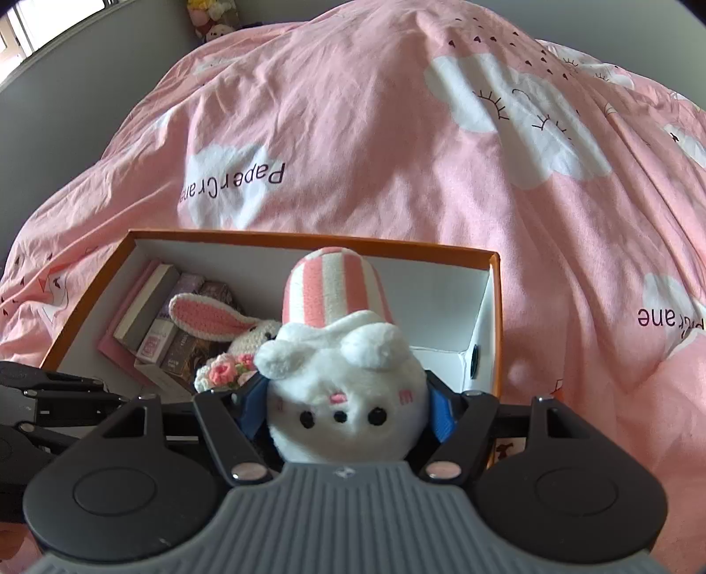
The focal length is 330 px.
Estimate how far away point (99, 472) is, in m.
0.044
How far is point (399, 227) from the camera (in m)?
0.287
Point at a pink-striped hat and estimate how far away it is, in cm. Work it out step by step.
Position in the image: (332, 284)
Edges: (284, 290), (380, 283)
Apparent size = sqrt((380 - 284)**2 + (290 - 283)**2) = 96 px
True size ~ 4.2 cm
Depth = focal length * true size / apparent size = 330 * 4.2 / 96 = 14.4 cm
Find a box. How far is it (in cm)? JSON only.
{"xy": [442, 292], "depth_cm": 20.4}
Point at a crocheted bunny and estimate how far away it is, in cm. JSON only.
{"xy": [204, 317], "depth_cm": 24.2}
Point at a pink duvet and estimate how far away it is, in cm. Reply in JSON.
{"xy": [418, 120], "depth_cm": 30.4}
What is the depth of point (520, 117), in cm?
28.6
